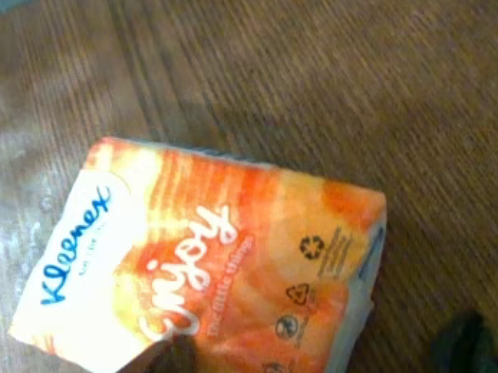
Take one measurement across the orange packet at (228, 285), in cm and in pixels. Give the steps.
Actual span ≈ 7.4 cm
Endpoints: (50, 236), (364, 324)
Span in the image = √((364 - 50)² + (324 - 236)²) = 326 px
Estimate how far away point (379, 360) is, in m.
0.11
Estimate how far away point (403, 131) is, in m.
0.12
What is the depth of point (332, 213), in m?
0.10
